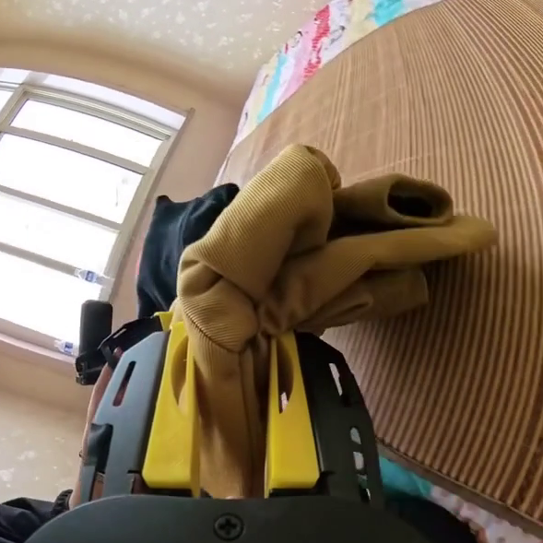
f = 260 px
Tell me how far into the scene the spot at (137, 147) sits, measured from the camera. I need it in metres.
1.510m
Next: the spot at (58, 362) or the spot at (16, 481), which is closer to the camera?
The spot at (16, 481)
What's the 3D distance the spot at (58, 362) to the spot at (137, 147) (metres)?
1.438m
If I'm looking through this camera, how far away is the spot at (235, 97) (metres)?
1.517m
